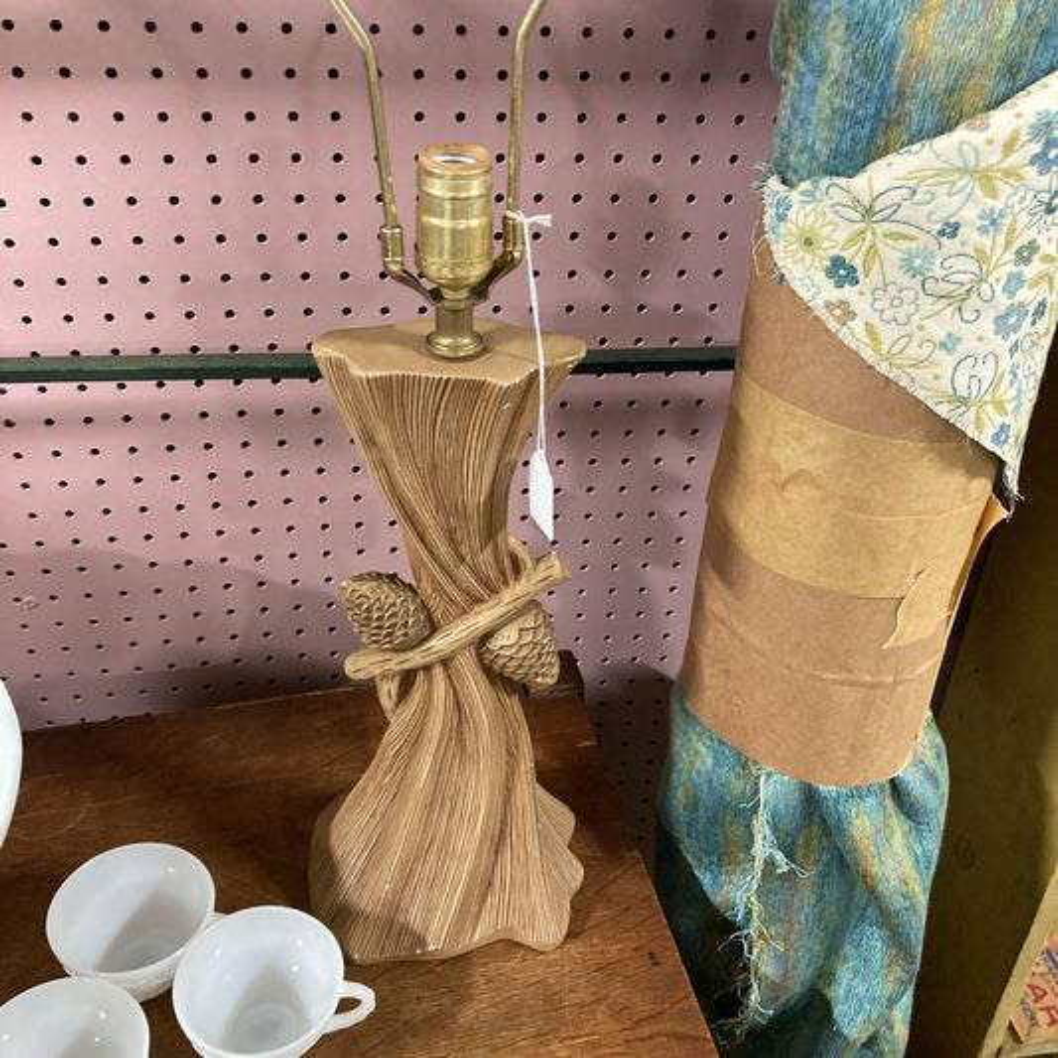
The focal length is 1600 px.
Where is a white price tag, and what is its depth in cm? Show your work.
Position in the image: (542, 493)
Edges: (536, 449), (548, 538)
Size in the image = sqrt((548 - 536)**2 + (538 - 449)**2) = 90 px
Actual size ~ 4.0 cm
Distance = focal length * actual size / size in the image = 1600 * 4.0 / 90 = 71.1 cm
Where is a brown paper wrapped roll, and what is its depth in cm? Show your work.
Position in the image: (826, 554)
Edges: (767, 249), (822, 781)
Size in the image = sqrt((822 - 767)**2 + (781 - 249)**2) = 535 px
Actual size ~ 24.5 cm
Distance = focal length * actual size / size in the image = 1600 * 24.5 / 535 = 73.3 cm
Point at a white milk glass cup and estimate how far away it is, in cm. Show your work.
Position in the image: (132, 916)
Edges: (56, 957), (207, 872)
Size in the image = sqrt((207 - 56)**2 + (957 - 872)**2) = 173 px
Actual size ~ 8.6 cm
Distance = focal length * actual size / size in the image = 1600 * 8.6 / 173 = 79.5 cm
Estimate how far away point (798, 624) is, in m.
0.74
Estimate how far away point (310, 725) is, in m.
0.94
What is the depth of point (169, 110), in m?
0.77
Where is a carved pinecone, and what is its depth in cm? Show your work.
Position in the image: (386, 610)
Edges: (342, 582), (423, 638)
Size in the image = sqrt((423 - 342)**2 + (638 - 582)**2) = 98 px
Actual size ~ 4.5 cm
Distance = focal length * actual size / size in the image = 1600 * 4.5 / 98 = 73.5 cm
